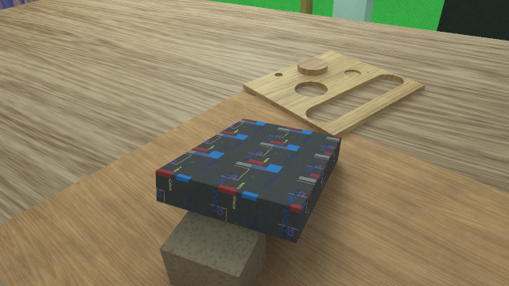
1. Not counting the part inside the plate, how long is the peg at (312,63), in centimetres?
1 centimetre.
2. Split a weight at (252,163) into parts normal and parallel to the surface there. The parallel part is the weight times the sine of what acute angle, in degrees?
17 degrees.
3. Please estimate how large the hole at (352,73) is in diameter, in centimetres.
3 centimetres.
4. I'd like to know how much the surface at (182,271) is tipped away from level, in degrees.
90 degrees.
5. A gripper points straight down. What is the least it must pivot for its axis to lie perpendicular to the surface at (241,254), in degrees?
0 degrees.
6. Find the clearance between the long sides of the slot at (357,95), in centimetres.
5 centimetres.
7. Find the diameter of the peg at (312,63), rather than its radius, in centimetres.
5 centimetres.
